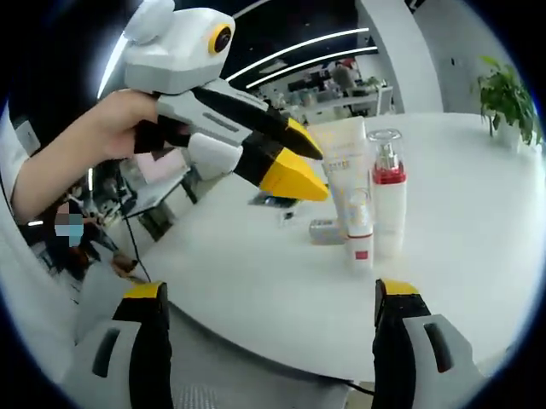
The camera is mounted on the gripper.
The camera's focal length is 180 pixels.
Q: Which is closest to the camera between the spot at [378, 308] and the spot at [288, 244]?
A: That would be the spot at [378, 308].
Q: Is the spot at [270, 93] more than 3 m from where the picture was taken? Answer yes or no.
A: Yes
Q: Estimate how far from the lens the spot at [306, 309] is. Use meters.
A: Roughly 0.20 m from the viewpoint.
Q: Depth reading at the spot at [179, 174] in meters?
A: The depth is 0.68 m.
